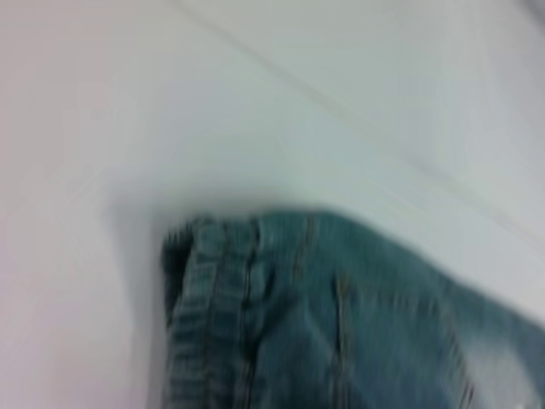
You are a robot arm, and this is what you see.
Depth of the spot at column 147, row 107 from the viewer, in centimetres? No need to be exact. ~30 cm
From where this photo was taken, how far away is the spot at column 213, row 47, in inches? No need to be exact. ~14 in
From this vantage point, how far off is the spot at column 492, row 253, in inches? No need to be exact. ~21 in
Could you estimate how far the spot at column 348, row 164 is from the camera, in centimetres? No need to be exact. ~42 cm
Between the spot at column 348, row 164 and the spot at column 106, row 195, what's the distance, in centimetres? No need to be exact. ~22 cm
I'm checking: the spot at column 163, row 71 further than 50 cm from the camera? No
